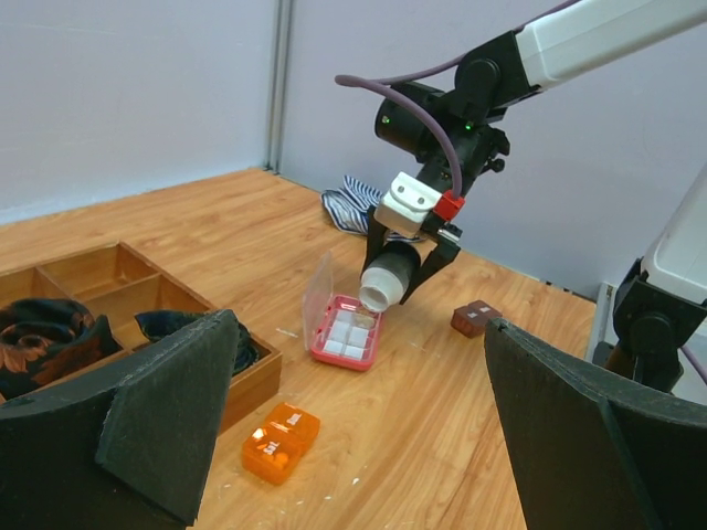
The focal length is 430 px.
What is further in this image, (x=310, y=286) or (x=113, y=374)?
(x=310, y=286)

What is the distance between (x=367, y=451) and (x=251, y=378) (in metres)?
0.115

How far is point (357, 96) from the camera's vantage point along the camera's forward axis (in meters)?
0.853

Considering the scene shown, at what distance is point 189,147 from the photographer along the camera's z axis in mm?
803

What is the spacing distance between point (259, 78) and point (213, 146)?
172 millimetres

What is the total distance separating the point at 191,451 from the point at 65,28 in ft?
2.223

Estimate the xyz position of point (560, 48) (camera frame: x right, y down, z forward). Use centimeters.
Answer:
(16.7, -18.4, 35.5)

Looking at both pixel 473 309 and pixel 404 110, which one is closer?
pixel 404 110

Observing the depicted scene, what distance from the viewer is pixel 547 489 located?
9.7 cm

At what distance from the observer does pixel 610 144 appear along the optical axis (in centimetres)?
66.2

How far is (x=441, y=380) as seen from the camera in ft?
1.484

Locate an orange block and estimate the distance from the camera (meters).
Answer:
(281, 442), 0.328 meters

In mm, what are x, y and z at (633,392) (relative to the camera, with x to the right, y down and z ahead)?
(51, 23, 80)

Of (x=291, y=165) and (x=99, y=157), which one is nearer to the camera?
(x=99, y=157)

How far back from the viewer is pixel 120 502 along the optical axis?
8.0cm

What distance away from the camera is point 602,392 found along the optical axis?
8.1cm

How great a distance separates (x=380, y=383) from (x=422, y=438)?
0.071 m

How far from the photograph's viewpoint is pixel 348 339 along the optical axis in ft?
1.557

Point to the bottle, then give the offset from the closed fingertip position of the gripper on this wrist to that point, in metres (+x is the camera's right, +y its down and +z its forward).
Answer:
[387,284], offset (0.029, -0.002, 0.311)

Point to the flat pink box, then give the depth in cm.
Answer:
[345,335], 48.1 cm
